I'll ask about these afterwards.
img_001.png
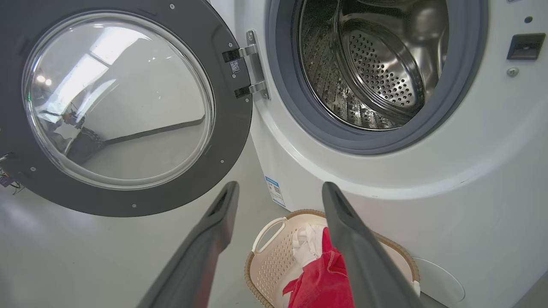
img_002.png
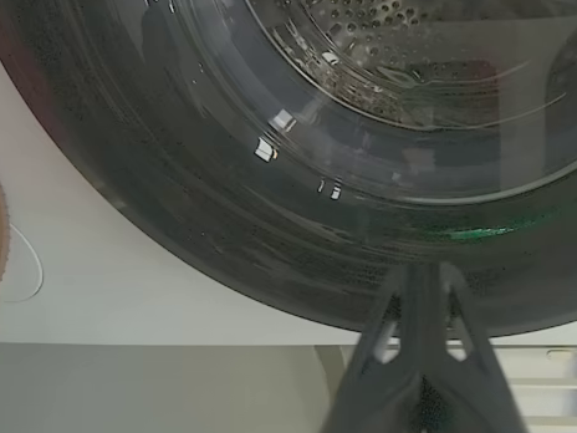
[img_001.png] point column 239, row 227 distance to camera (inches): 27.4
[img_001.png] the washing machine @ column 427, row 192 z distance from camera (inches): 11.8
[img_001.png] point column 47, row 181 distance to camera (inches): 14.1
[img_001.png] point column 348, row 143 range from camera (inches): 15.1
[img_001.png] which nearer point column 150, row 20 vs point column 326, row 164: point column 150, row 20
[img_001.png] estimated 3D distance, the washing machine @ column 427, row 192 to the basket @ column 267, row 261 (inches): 13.7
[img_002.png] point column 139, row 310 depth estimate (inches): 21.1
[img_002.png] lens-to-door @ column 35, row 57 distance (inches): 14.3
